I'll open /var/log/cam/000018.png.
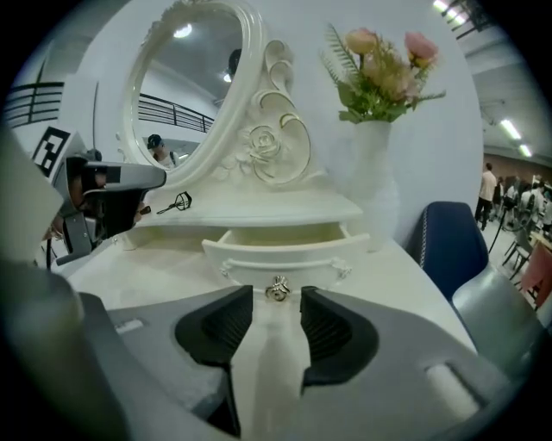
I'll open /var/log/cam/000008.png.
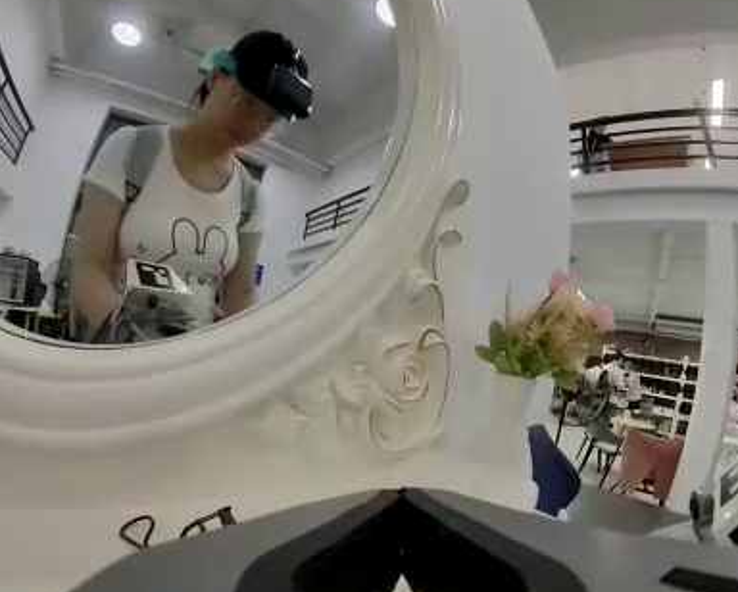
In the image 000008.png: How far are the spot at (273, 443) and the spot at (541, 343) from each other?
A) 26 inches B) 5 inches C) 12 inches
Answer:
C
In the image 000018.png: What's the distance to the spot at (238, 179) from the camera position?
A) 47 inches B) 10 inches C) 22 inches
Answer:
B
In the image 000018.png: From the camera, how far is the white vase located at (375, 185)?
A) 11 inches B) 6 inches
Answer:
B
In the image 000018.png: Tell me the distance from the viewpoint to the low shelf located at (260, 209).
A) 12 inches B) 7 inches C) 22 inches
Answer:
B
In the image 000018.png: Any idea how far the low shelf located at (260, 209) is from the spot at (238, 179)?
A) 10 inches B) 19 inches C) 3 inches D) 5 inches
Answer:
D
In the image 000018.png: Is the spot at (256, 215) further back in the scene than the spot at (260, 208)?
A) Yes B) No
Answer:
B
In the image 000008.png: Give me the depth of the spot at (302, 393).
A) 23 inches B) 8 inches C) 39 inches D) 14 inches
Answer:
B
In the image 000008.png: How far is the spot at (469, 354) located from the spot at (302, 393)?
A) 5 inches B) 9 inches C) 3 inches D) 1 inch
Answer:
B
